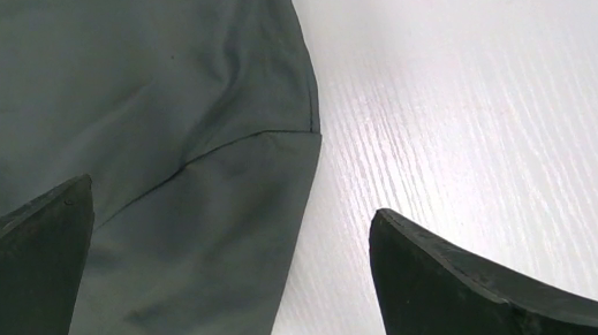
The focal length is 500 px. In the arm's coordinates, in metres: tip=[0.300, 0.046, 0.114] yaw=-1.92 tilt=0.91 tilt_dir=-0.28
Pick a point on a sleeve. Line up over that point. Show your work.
Sleeve: at (227, 264)
Going straight down, the gripper lands at: (245, 200)
Gap right in the picture ≈ -0.010 m
Gap up in the picture ≈ -0.032 m
Picture right, in the arm's axes = (cos(yaw), sin(yaw)) = (cos(-1.92), sin(-1.92)) = (-0.342, -0.940)
Picture up, in the arm's axes = (-sin(yaw), cos(yaw)) = (0.940, -0.342)
Move = gap right * picture right + gap up * picture up = -0.010 * (-0.342, -0.940) + (-0.032) * (0.940, -0.342) = (-0.027, 0.020) m
New position = tip + move = (0.300, 0.046) + (-0.027, 0.020) = (0.273, 0.066) m
Distance to move = sqrt((-0.027)^2 + 0.020^2) = 0.034 m
Lined up already (within 0.02 m)? 0.034 >= 0.02, so no
